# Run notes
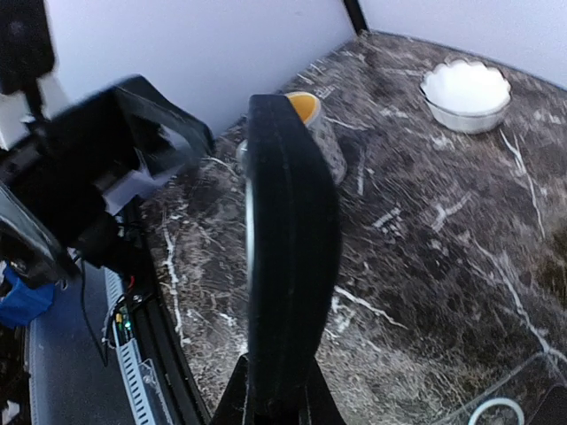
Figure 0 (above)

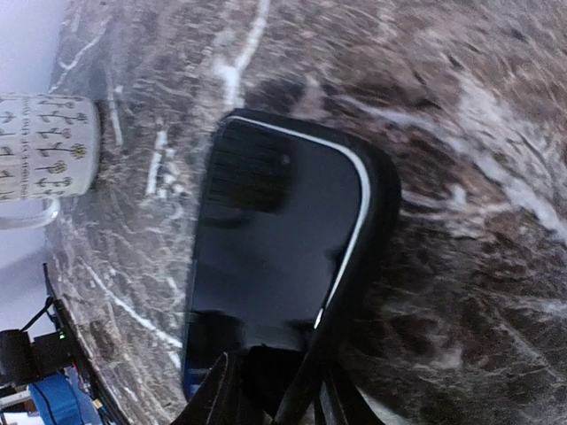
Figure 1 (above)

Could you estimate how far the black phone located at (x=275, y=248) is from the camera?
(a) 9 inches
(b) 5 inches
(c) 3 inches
c
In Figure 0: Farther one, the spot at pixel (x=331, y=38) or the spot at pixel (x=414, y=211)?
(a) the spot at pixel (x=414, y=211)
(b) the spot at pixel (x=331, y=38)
b
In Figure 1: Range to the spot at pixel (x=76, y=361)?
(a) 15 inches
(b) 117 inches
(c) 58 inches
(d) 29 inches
a
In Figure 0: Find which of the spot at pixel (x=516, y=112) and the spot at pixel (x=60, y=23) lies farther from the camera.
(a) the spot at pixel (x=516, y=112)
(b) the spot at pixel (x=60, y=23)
b
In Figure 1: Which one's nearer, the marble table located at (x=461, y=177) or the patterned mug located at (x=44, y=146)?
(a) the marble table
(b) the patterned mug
a
